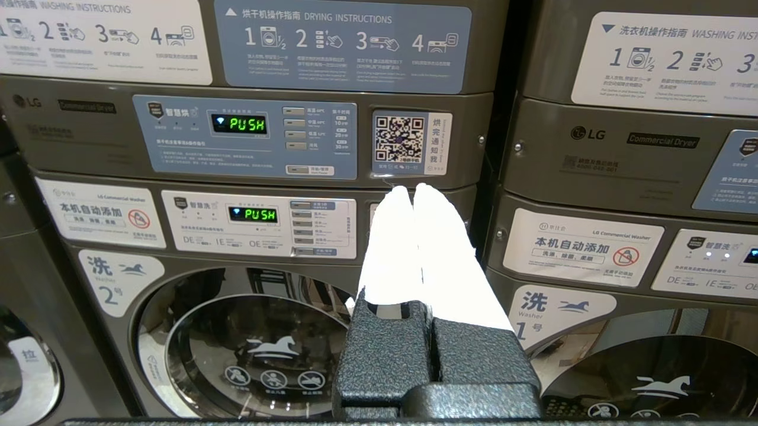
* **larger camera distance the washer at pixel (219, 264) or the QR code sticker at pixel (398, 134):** washer
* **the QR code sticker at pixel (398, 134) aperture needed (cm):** 6.3
